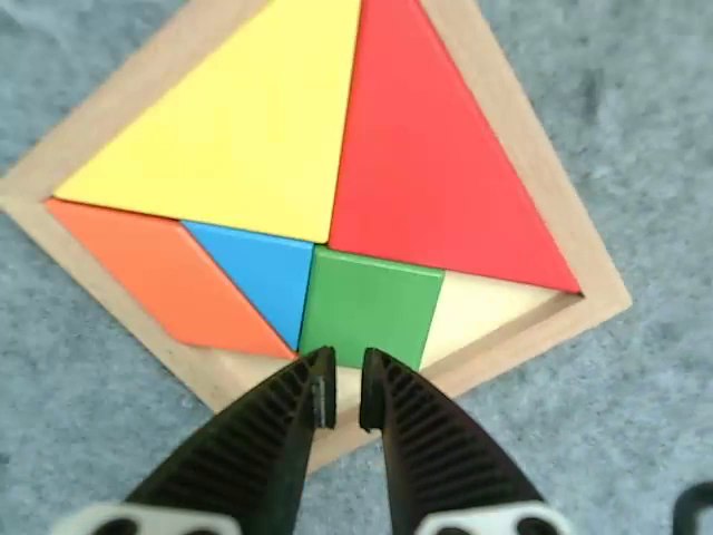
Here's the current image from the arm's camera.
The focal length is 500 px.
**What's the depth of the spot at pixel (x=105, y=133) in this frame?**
11.7 centimeters

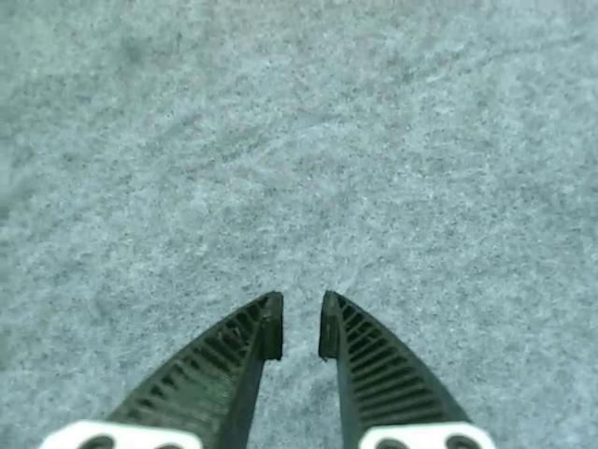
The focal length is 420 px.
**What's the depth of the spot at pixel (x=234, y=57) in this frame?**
17.8 centimeters

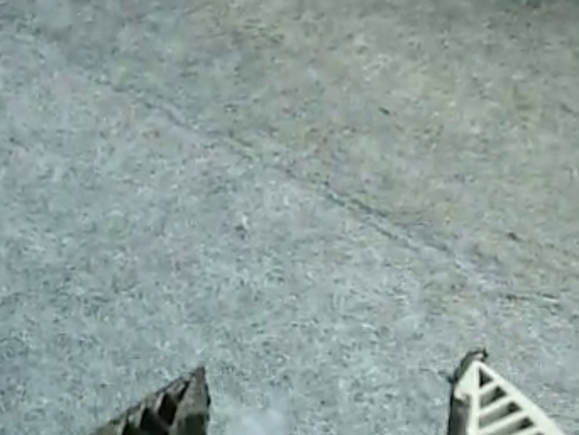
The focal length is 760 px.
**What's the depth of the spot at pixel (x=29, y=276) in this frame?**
31.0 centimeters

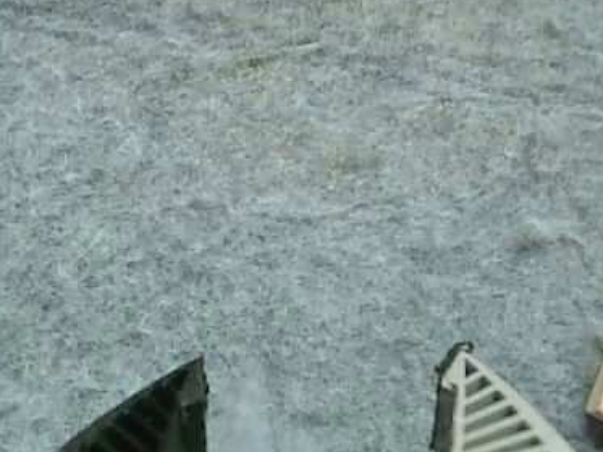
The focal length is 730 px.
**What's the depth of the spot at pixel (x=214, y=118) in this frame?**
19.2 centimeters

